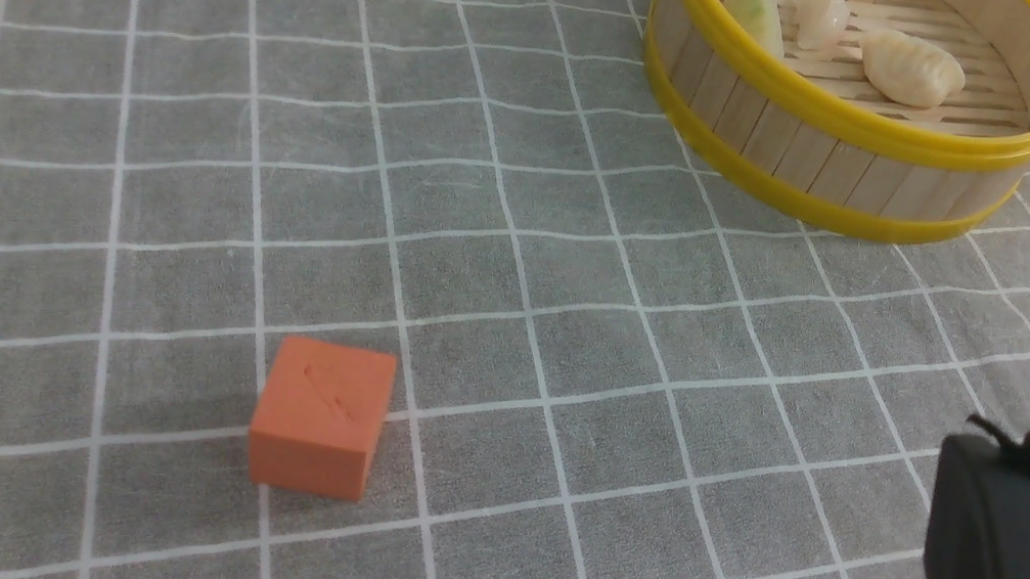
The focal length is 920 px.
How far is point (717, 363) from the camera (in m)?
0.387
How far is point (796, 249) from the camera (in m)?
0.446
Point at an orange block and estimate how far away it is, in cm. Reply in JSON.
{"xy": [322, 405], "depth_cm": 28.0}
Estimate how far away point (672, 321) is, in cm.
39.4
